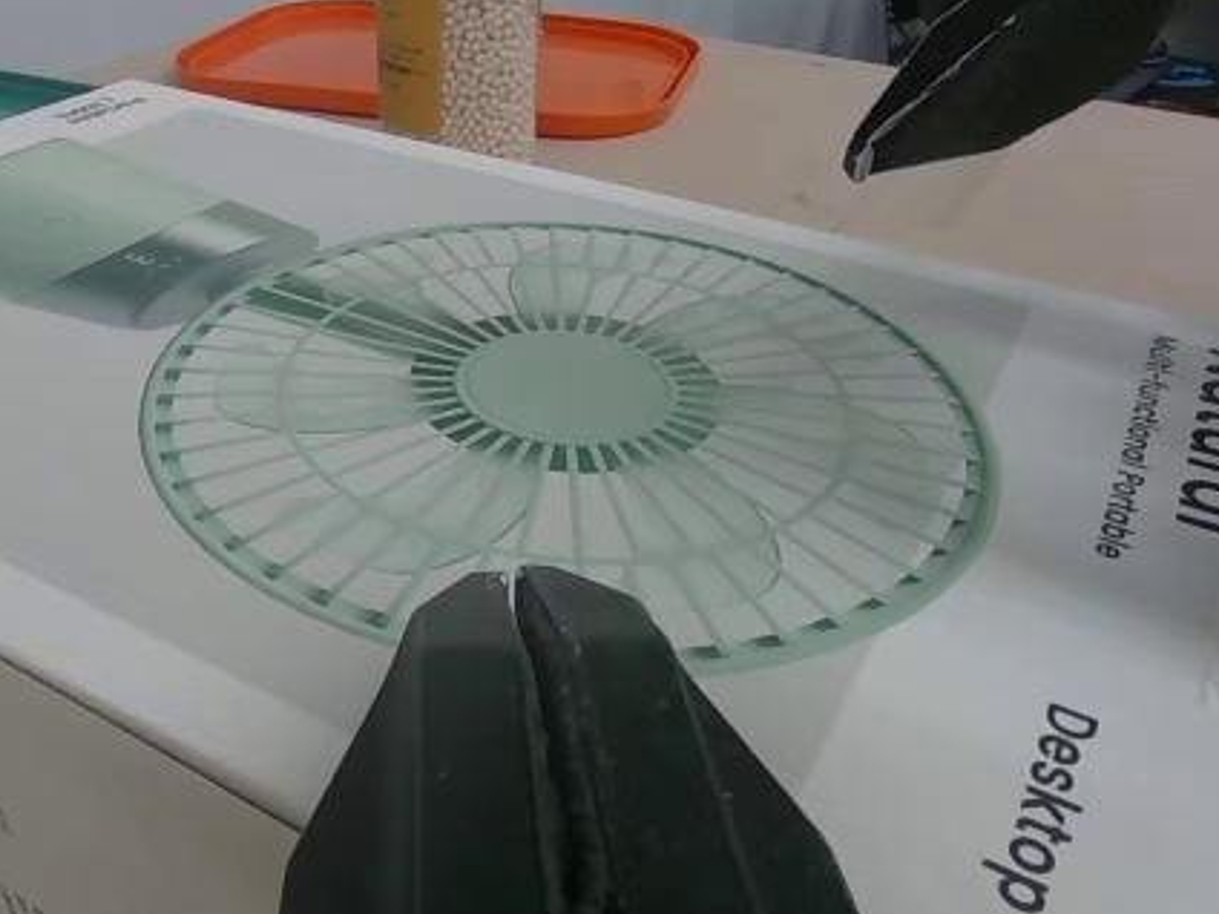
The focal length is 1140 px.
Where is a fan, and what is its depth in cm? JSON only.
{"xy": [659, 415], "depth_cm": 14.6}
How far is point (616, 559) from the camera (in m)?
0.122
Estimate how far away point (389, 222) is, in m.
0.194
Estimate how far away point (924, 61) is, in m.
0.151
